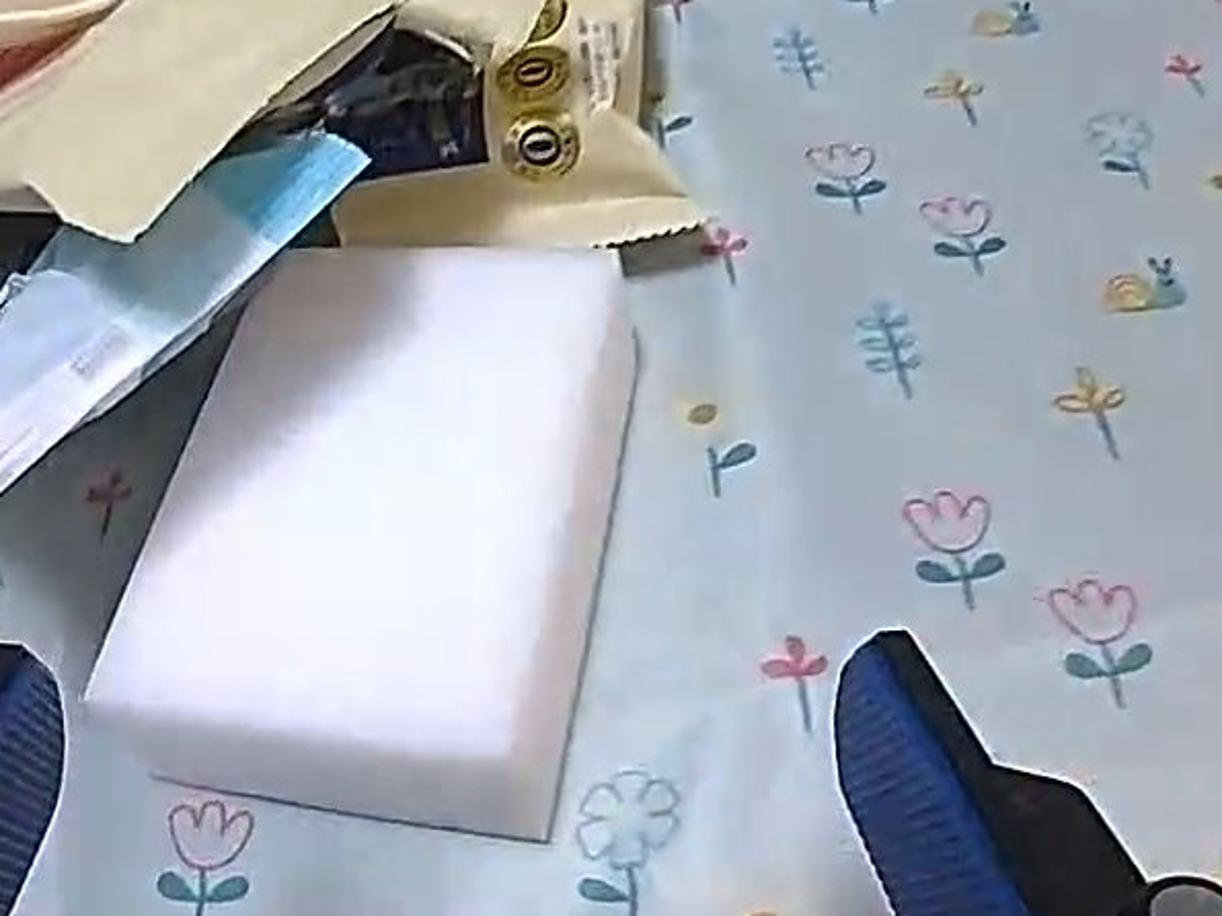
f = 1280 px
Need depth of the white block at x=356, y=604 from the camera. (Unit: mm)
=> 186 millimeters
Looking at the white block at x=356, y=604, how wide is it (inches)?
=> 2.8 inches
